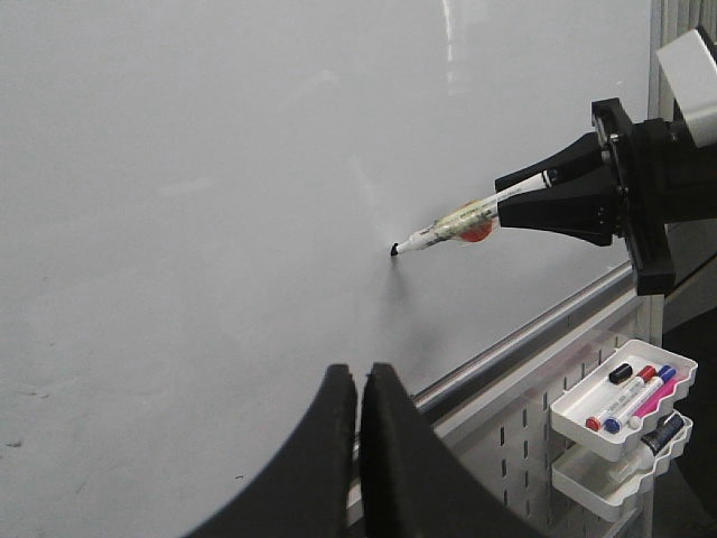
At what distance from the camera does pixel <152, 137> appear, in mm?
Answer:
approx. 295 mm
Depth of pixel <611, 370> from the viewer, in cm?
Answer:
approx. 71.1 cm
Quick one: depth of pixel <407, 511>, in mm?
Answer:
approx. 66 mm
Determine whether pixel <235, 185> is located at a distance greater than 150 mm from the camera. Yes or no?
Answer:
yes
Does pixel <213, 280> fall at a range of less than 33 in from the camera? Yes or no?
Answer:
yes
